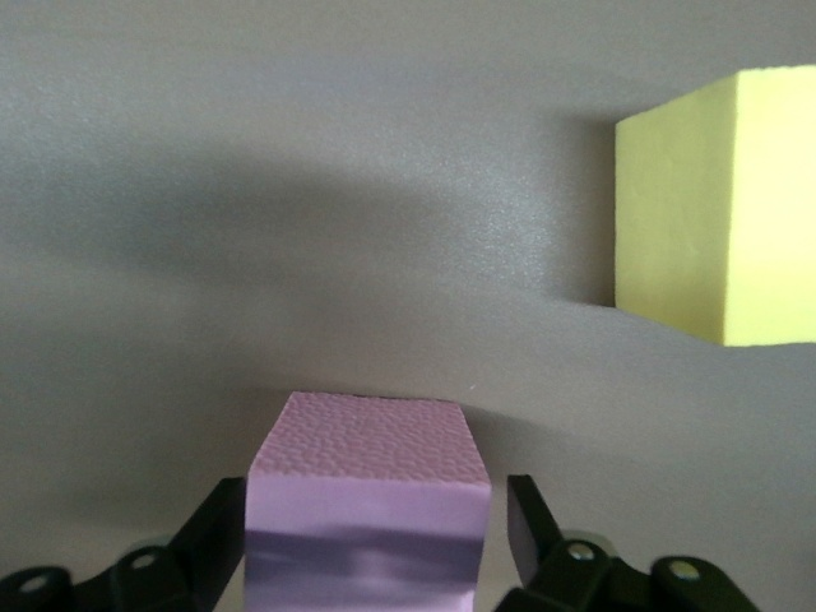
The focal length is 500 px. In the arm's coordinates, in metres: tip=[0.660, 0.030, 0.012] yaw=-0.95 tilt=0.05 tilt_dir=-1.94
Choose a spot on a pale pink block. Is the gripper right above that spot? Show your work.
Pale pink block: at (366, 480)
Spot straight below the gripper: (378, 487)
Gap right in the picture ~ -0.001 m
Gap up in the picture ~ 0.026 m
Picture right, in the arm's axes = (cos(yaw), sin(yaw)) = (cos(-0.95), sin(-0.95)) = (0.582, -0.813)
Picture up, in the arm's axes = (-sin(yaw), cos(yaw)) = (0.813, 0.582)
Move = gap right * picture right + gap up * picture up = -0.001 * (0.582, -0.813) + 0.026 * (0.813, 0.582) = (0.021, 0.016) m
New position = tip + move = (0.660, 0.030) + (0.021, 0.016) = (0.681, 0.046) m
Length of the move = sqrt(0.021**2 + 0.016**2) = 0.026 m
Lined up (within 0.02 m)? 0.026 >= 0.02, so no
